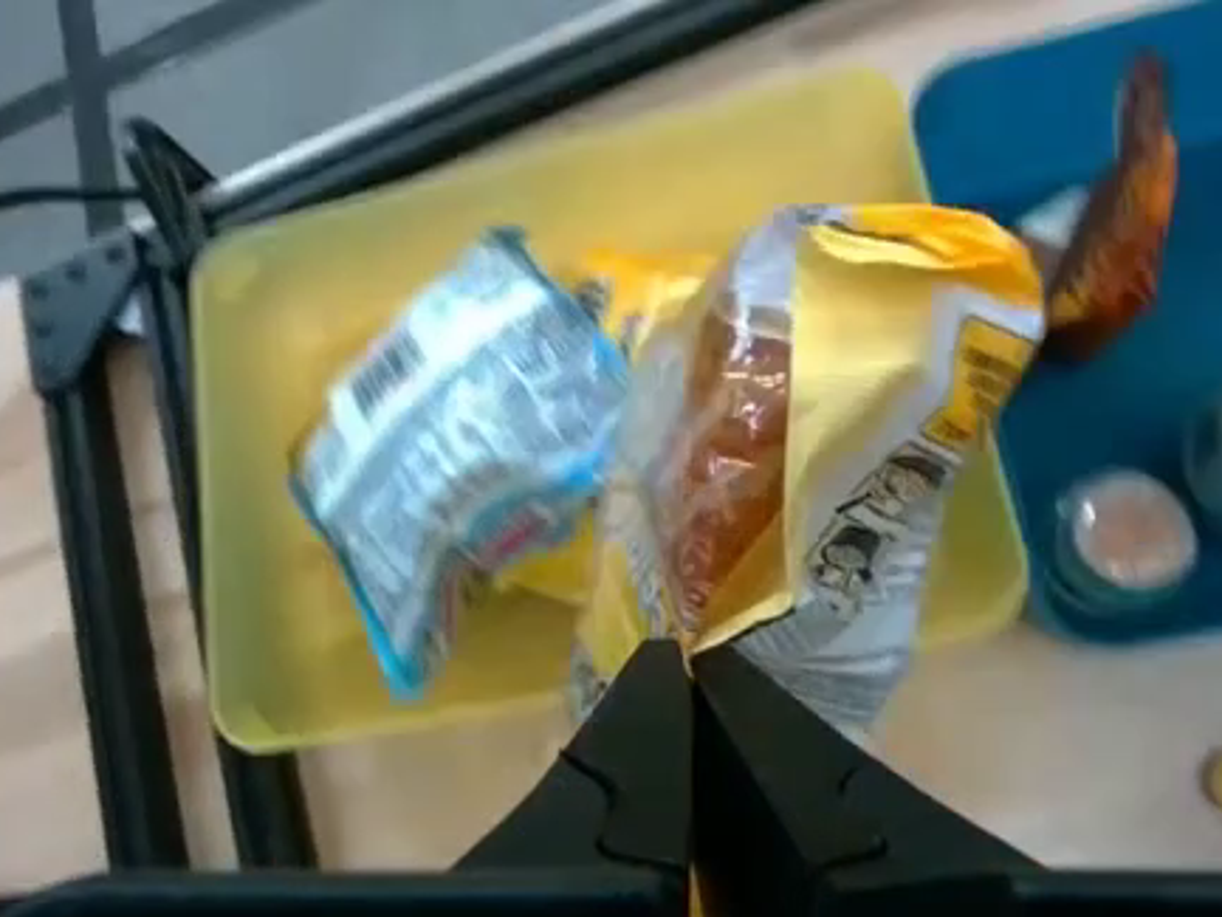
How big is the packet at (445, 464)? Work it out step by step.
Actual size ≈ 12.1 cm
Opposite edges: (345, 571), (588, 314)
Size in the image = √((588 - 345)² + (571 - 314)²) = 354 px
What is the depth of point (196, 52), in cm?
150.5
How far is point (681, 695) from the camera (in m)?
0.09
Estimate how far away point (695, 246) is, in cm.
35.2
